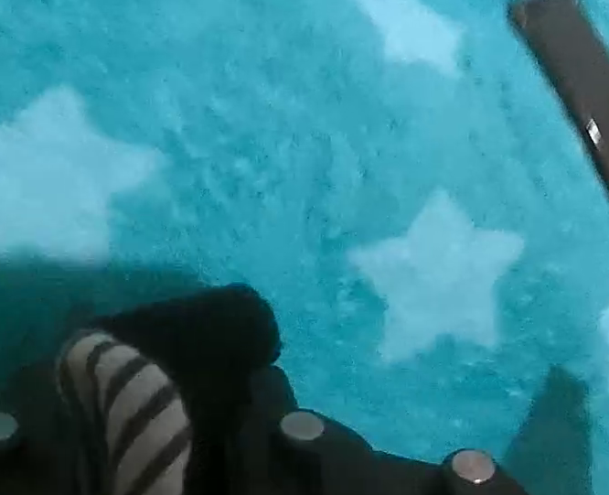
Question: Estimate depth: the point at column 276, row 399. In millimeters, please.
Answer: 99 mm

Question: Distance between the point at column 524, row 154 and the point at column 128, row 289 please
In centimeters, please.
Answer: 16.4 cm

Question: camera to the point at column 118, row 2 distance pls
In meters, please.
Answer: 0.154 m

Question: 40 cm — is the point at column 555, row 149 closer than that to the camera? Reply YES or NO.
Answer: YES

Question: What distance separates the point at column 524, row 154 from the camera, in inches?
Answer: 8.5 in

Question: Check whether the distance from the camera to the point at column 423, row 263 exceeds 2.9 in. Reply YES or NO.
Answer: YES

